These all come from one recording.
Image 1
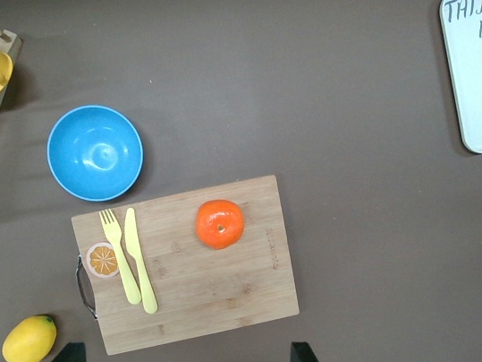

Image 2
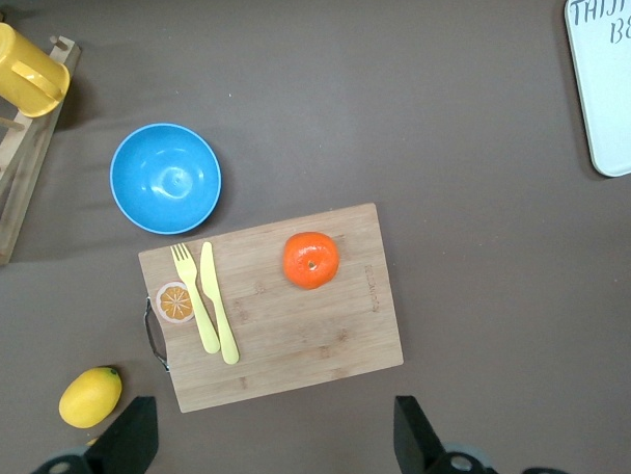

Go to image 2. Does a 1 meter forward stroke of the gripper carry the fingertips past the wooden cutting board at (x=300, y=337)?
yes
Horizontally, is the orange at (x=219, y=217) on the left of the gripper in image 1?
no
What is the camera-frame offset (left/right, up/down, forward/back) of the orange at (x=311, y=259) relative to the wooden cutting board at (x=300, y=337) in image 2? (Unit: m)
0.014 meters right / 0.111 meters up / 0.067 meters back
